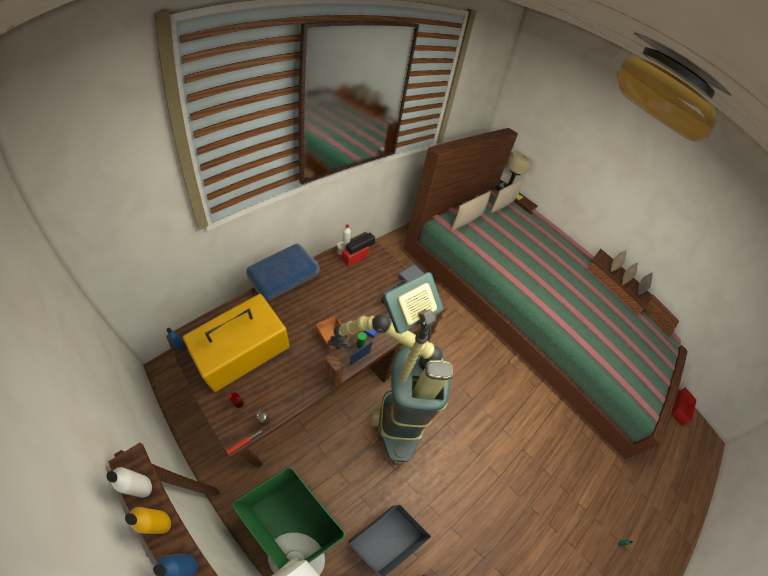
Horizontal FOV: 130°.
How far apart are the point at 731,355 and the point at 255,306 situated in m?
5.175

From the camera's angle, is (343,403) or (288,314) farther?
(343,403)

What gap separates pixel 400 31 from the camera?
204.4 centimetres

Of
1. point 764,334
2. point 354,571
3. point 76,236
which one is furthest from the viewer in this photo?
point 764,334

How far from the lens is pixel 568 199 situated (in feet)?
12.229

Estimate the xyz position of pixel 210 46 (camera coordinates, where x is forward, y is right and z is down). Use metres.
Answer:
(1.426, -0.998, -1.389)

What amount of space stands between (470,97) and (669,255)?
9.745ft

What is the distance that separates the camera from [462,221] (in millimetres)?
3453

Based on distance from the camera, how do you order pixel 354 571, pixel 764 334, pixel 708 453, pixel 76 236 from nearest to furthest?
pixel 76 236 → pixel 354 571 → pixel 764 334 → pixel 708 453

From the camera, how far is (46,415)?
0.751m

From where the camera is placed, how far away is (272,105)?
2.017m

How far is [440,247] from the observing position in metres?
3.552

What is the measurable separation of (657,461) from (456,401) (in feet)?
8.818

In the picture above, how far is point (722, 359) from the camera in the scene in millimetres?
2657

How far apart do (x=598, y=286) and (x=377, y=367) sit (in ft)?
8.770

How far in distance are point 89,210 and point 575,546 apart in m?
4.649

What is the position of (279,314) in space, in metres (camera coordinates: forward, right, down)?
(2.417, -0.770, 0.195)

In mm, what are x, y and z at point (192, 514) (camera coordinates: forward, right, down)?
(1591, -1226, 1450)

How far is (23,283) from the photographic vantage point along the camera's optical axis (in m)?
0.941

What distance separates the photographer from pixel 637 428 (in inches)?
94.88

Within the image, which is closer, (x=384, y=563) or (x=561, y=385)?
(x=384, y=563)

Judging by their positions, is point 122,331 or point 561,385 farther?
point 561,385

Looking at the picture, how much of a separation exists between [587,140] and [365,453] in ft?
13.090
